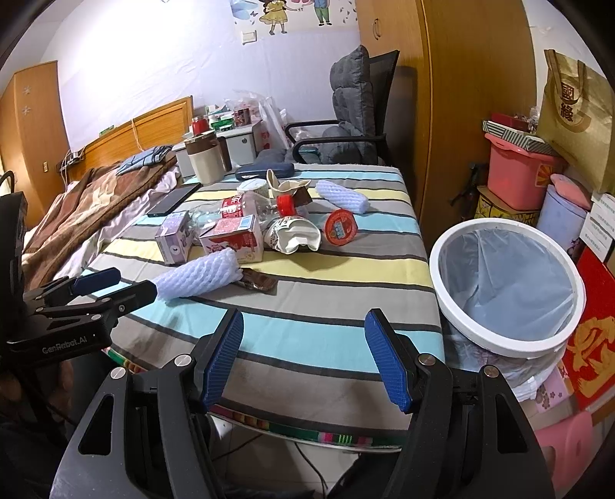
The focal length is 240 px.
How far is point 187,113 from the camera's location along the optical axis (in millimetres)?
1134

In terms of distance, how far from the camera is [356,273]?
0.266 metres

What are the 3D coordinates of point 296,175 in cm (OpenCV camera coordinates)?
(-1.0, -18.8, 54.4)

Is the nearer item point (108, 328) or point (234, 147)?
point (108, 328)

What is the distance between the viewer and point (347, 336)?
201mm

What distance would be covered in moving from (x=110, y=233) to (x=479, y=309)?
1.085 meters

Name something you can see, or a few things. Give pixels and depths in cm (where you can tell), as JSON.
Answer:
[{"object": "white bin", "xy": [507, 284]}, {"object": "red lid", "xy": [340, 232], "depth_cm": 30.1}, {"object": "brown wrapper", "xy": [257, 280], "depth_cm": 26.6}]

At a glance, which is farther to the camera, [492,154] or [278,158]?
[278,158]

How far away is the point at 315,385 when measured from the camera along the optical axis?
0.551ft

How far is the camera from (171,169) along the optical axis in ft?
3.370

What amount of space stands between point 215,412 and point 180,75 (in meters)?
1.742

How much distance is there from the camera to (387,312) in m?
0.216

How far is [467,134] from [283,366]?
0.845 metres

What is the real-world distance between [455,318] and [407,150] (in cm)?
74.1

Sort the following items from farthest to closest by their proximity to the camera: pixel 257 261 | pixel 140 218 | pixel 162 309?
pixel 140 218
pixel 257 261
pixel 162 309

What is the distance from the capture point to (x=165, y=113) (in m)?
1.122

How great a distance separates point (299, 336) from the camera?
20.8 cm

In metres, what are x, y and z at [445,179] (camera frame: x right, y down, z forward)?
(0.504, -0.262, 0.683)
